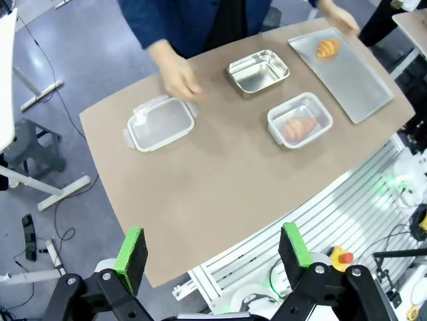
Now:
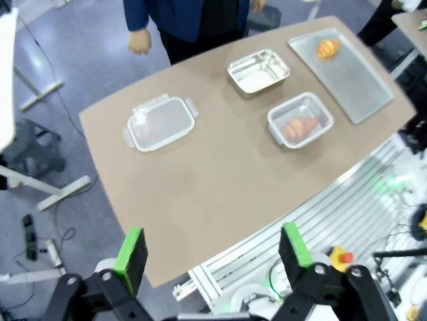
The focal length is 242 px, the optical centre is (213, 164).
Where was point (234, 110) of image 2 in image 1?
[234, 110]
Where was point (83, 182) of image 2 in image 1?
[83, 182]
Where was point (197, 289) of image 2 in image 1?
[197, 290]
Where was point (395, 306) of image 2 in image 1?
[395, 306]
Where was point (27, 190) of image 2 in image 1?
[27, 190]
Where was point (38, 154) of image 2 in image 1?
[38, 155]
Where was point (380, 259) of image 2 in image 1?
[381, 260]
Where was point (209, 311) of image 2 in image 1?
[209, 311]
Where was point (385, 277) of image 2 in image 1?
[385, 278]
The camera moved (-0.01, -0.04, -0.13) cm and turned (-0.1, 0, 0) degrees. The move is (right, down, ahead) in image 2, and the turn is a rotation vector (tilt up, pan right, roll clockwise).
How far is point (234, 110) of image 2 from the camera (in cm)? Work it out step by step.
Match in image 1: (234, 110)
Lens distortion: small
Without the rotation = (234, 110) rotated by (0.1, 0, 0) degrees = (234, 110)
Parallax in x = 234 - 234 = 0 px, too small to triangulate
Depth ~ 73.2 cm
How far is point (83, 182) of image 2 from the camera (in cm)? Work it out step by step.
Match in image 1: (83, 182)
Lens distortion: too large to triangulate
Depth ~ 151.4 cm
